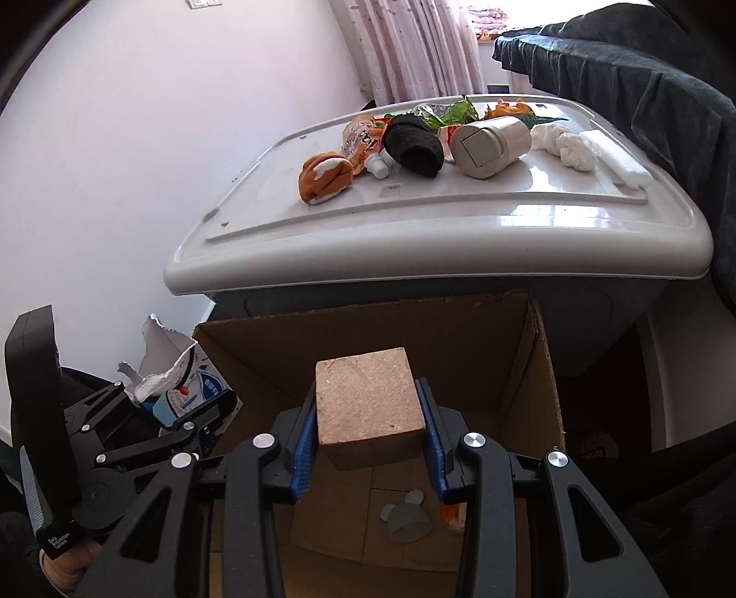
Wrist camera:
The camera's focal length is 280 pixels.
- At which pixel can you see the brown block, and how far away, in cm? (Use 'can't see it' if it's out of view.)
- <368, 405>, 9.2 centimeters
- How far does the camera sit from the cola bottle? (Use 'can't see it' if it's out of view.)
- can't see it
- At which pixel can you see the beige canister, and how far away, in cm? (Use 'can't see it' if it's out of view.)
- <489, 144>, 17.7 centimeters
- what depth is the orange sock at
(Use 'can't see it' if it's out of view.)
- 23.9 centimeters
- box visible? True or false?
- True
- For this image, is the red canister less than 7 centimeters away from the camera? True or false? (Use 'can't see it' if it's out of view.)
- can't see it
